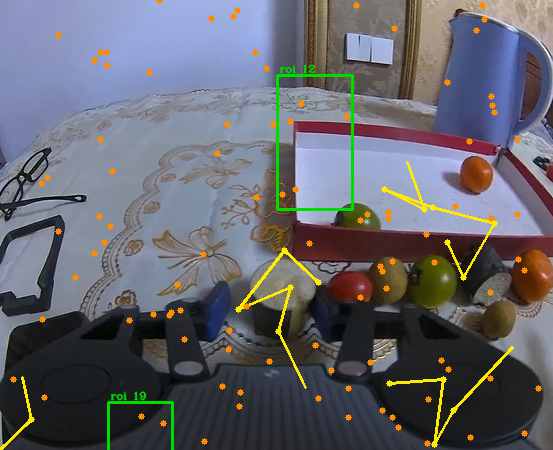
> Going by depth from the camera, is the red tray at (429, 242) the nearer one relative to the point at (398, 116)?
Yes
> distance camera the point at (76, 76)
~66.3 centimeters
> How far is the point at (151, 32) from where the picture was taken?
~65.6 centimeters
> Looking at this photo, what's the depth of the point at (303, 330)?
~15.5 centimeters
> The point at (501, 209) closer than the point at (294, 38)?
Yes
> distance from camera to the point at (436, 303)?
~15.2 centimeters
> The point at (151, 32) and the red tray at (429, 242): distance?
~92.2 centimeters
